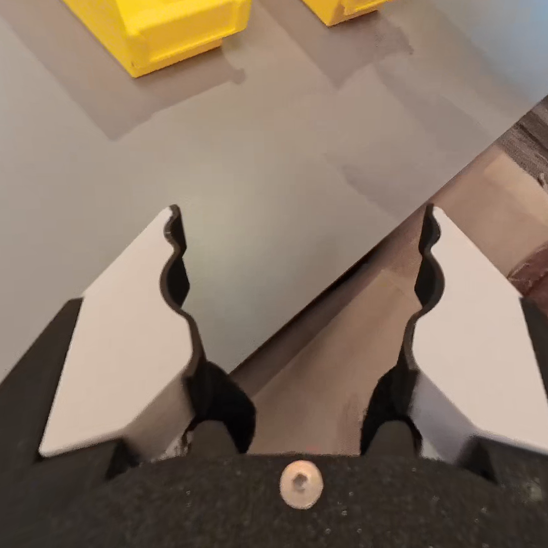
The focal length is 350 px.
Of pixel <545, 268> and pixel <316, 537>, the one nearer the lens is pixel <316, 537>.
The camera is separated from pixel <267, 417> by 0.233m.
The camera is separated from pixel <120, 232> by 0.217m.
The camera sees pixel <290, 547> at a depth of 0.047m.
The range from the camera to pixel <169, 238> is 0.113m.
